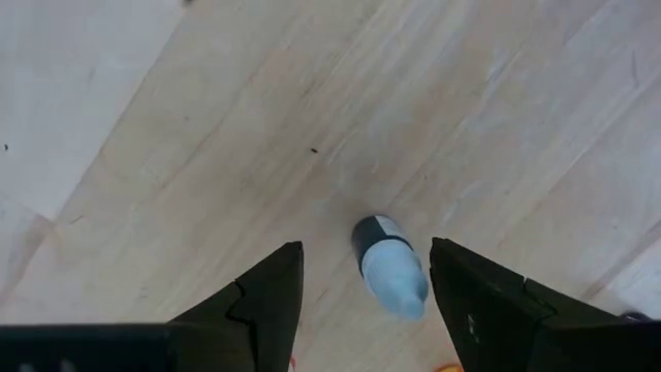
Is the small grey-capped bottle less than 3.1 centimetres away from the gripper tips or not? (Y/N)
Y.

